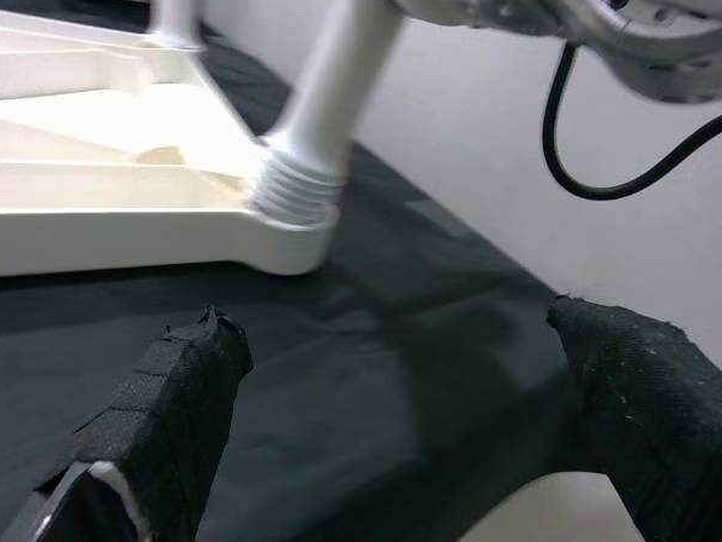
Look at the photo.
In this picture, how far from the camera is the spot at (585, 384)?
9 centimeters.
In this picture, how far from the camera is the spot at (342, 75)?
27 centimeters.
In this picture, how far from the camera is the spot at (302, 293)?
31 centimeters.
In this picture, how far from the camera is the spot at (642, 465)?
7 centimeters.
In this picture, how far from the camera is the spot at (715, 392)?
7 centimeters.
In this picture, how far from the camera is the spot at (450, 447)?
25 centimeters.
